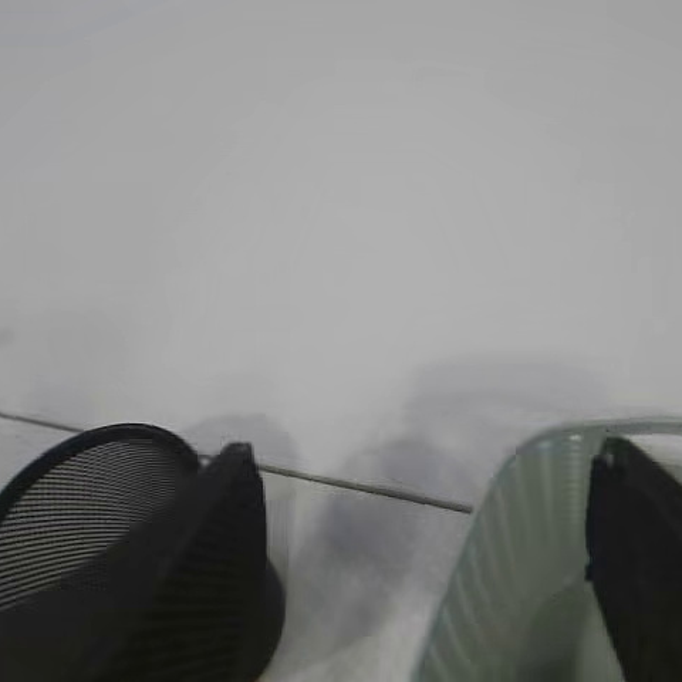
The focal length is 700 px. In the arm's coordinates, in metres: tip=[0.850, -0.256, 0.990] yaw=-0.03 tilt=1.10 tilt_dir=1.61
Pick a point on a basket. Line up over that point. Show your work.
Basket: pixel (539, 527)
Spot straight below the gripper: (476, 660)
Gap right in the picture ≈ 0.028 m
Gap up in the picture ≈ 0.049 m
Picture right, in the arm's axes = (cos(yaw), sin(yaw)) = (cos(-0.03), sin(-0.03)) = (1.000, -0.030)
Picture up, in the arm's axes = (-sin(yaw), cos(yaw)) = (0.030, 1.000)
Move = gap right × picture right + gap up × picture up = 0.028 × (1.000, -0.030) + 0.049 × (0.030, 1.000) = (0.029, 0.048) m
New position = tip + move = (0.850, -0.256) + (0.029, 0.048) = (0.879, -0.208) m
Length of the move = √(0.029² + 0.048²) = 0.056 m
Lined up before the move (within 0.02 m)? 0.056 ≥ 0.02, so no
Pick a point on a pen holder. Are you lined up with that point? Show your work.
Pen holder: pixel (70, 527)
Spot straight below the gripper: (476, 660)
Gap right in the picture ≈ -0.158 m
Gap up in the picture ≈ 0.053 m
Picture right, in the arm's axes = (cos(yaw), sin(yaw)) = (cos(-0.03), sin(-0.03)) = (1.000, -0.030)
Picture up, in the arm's axes = (-sin(yaw), cos(yaw)) = (0.030, 1.000)
Move = gap right × picture right + gap up × picture up = -0.158 × (1.000, -0.030) + 0.053 × (0.030, 1.000) = (-0.156, 0.058) m
New position = tip + move = (0.850, -0.256) + (-0.156, 0.058) = (0.694, -0.198) m
Length of the move = √((-0.156)² + 0.058²) = 0.166 m
Lined up (within 0.02 m)? 0.166 ≥ 0.02, so no
